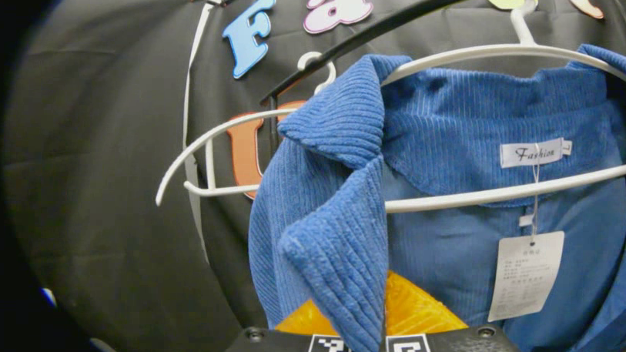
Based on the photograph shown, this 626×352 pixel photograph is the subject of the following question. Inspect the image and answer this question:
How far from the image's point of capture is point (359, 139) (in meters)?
0.096

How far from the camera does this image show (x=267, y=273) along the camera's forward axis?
137 millimetres

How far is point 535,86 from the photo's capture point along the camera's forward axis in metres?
0.089

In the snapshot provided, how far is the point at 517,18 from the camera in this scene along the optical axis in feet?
0.266

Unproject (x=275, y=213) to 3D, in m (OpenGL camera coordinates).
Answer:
(-0.020, -0.022, -0.124)

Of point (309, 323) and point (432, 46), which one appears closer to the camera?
point (309, 323)

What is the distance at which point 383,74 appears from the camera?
0.390ft

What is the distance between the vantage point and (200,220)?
76.3cm

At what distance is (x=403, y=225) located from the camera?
142 mm

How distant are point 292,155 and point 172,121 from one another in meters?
0.756

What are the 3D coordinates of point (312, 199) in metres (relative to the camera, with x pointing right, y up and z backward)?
(-0.001, -0.012, -0.113)

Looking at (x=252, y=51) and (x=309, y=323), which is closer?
(x=309, y=323)

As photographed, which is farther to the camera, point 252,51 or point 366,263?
point 252,51

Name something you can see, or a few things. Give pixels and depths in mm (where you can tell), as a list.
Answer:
- booth wall [112, 150]
- rail [420, 8]: 140 mm
- paper tag [526, 273]: 105 mm
- hanger [513, 192]
- shirt [497, 143]: 109 mm

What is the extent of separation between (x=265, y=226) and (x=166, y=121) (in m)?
0.745

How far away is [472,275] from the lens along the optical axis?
0.124 meters

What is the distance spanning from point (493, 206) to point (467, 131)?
5.6 centimetres

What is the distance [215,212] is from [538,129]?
79.3 centimetres
